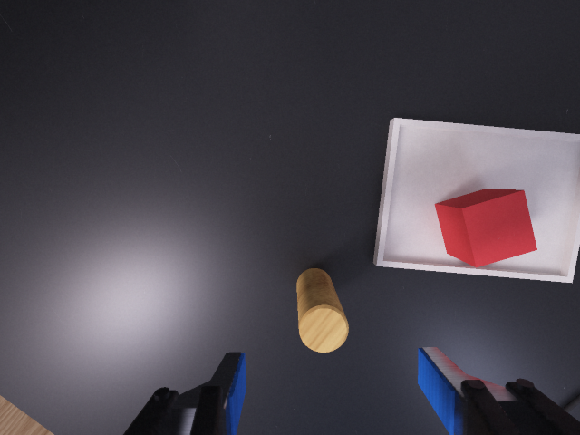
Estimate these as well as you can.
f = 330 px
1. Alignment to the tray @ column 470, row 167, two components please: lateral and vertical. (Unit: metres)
right: 0.112 meters, then up: 0.085 meters
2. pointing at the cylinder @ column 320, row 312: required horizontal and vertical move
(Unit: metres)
left: 0.001 meters, then up: 0.006 meters
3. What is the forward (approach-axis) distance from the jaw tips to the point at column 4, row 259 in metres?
0.118 meters
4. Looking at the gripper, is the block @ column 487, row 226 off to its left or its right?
right
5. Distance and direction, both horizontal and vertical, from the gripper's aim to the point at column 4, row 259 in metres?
left: 0.234 meters, then up: 0.016 meters
